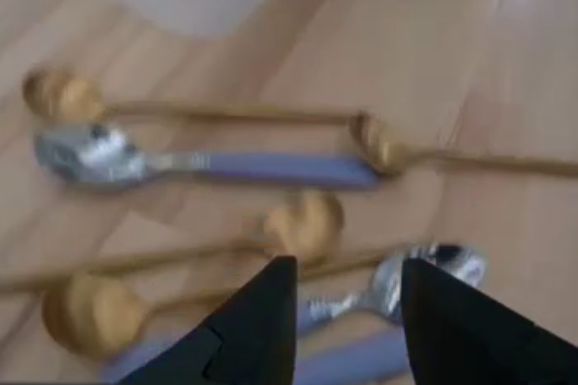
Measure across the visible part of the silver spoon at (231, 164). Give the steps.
Physical size ≈ 16.5 cm
Edge pixels: (36, 150), (378, 176)
Size in the image = sqrt((378 - 36)^2 + (176 - 150)^2) = 343 px
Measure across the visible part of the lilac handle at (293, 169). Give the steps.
Physical size ≈ 8.7 cm
Edge pixels: (203, 166), (375, 173)
Size in the image = sqrt((375 - 203)^2 + (173 - 166)^2) = 172 px
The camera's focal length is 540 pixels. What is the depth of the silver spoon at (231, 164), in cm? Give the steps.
Distance = focal length * physical size / size in the image = 540 * 16.5 / 343 = 26.0 cm
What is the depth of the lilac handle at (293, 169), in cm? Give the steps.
Distance = focal length * physical size / size in the image = 540 * 8.7 / 172 = 27.3 cm
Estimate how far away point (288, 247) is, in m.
0.244
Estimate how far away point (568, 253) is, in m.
0.275
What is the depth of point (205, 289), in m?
0.236
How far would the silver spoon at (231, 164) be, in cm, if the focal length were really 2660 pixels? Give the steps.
Distance = focal length * physical size / size in the image = 2660 * 16.5 / 343 = 128.0 cm
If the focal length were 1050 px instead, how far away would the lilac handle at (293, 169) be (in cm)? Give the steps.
Distance = focal length * physical size / size in the image = 1050 * 8.7 / 172 = 53.1 cm
